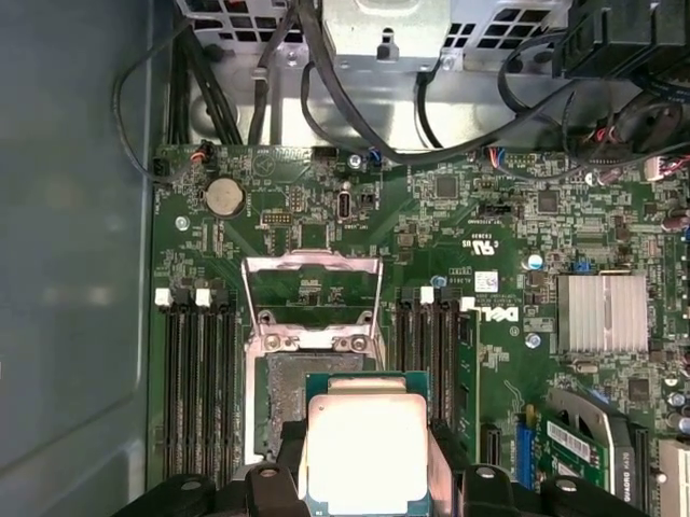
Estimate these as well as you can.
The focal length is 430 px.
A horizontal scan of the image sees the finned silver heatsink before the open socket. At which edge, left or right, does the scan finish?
Left.
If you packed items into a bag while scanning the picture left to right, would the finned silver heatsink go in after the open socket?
Yes.
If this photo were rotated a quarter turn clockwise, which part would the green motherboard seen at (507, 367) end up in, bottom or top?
Bottom.
